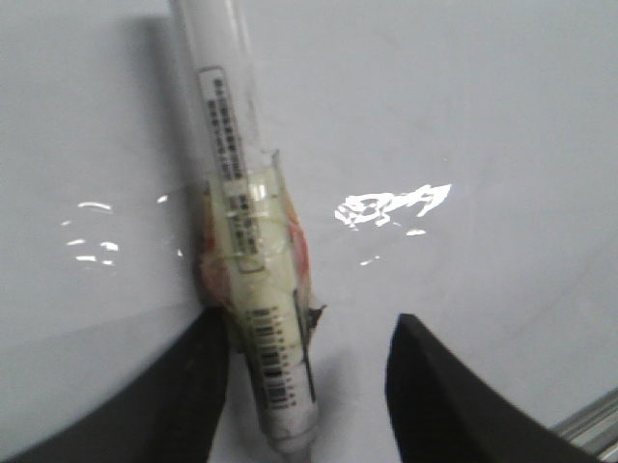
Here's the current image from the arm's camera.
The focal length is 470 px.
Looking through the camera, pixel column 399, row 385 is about 4.7 inches away.
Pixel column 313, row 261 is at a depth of 5.1 inches.
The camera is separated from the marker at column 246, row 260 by 3.9 inches.
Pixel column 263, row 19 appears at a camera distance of 4.7 inches.
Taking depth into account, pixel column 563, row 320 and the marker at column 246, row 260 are 5.6 inches apart.
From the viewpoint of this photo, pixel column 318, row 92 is 5.0 inches away.
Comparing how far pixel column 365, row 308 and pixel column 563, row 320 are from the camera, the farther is pixel column 563, row 320.
